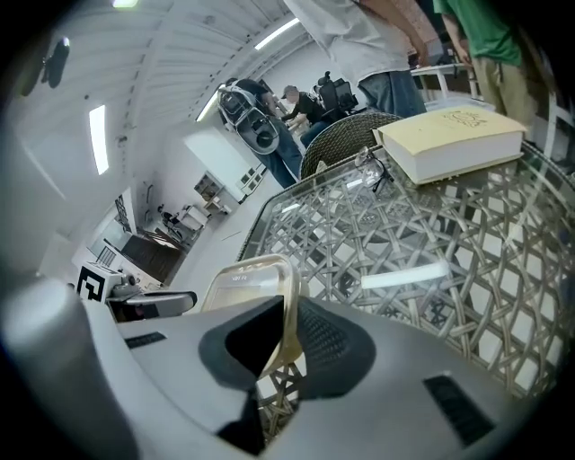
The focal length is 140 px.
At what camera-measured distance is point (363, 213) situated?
0.180m

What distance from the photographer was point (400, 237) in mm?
130

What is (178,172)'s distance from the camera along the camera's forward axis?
3.058 meters

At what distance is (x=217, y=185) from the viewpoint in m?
3.240

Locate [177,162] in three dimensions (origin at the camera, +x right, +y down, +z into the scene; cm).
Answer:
(-306.5, -186.6, 280.9)

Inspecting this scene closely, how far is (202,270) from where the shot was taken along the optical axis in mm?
2448

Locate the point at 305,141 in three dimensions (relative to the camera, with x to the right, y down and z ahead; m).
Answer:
(0.208, -1.298, 1.754)

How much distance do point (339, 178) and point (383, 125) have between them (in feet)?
1.606

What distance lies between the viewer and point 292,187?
0.364m

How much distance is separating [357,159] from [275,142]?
3.917 feet

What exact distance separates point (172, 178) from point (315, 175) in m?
4.828

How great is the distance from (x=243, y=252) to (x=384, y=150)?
0.378 metres

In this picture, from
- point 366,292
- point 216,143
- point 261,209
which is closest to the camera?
point 366,292

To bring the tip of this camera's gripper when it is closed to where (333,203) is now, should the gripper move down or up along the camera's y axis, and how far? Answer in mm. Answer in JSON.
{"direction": "up", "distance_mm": 102}

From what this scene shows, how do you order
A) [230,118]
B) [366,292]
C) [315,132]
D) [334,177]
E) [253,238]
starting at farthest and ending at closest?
1. [315,132]
2. [230,118]
3. [253,238]
4. [334,177]
5. [366,292]

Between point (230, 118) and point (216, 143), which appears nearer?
point (230, 118)

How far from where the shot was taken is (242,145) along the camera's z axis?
410.4cm

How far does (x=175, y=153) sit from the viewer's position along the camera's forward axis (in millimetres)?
2624

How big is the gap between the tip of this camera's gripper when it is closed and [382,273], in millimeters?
104

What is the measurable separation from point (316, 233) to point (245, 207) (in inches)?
126.55

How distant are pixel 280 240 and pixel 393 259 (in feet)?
0.624

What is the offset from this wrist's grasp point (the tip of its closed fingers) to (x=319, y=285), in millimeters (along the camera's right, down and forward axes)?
(43, 15, 55)

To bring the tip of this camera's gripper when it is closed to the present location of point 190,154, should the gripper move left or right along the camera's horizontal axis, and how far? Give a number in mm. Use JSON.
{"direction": "left", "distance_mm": 2514}

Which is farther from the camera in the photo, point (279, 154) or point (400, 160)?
point (279, 154)

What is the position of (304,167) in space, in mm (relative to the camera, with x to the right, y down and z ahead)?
(59, -278, 561)

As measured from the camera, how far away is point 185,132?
250.2cm

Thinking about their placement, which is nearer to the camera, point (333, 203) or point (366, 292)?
point (366, 292)
